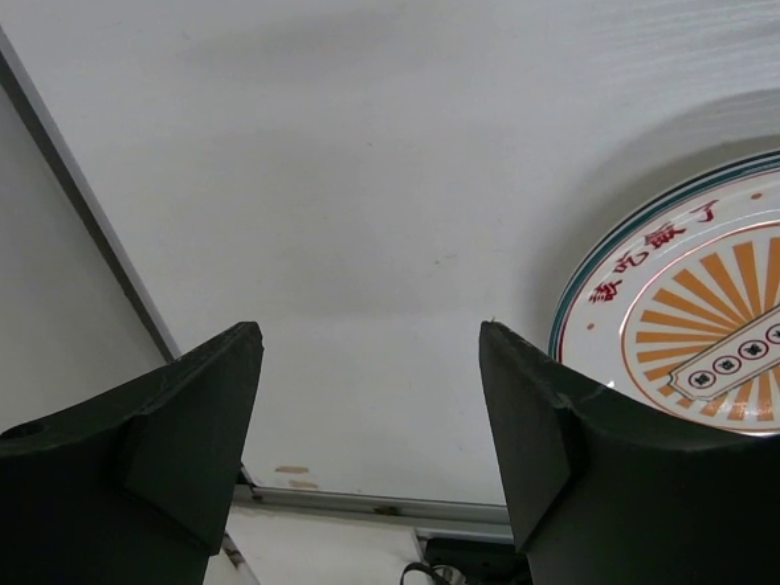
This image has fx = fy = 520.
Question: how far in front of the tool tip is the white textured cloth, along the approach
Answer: I can't find the white textured cloth in this picture.

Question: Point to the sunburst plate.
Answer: (714, 307)

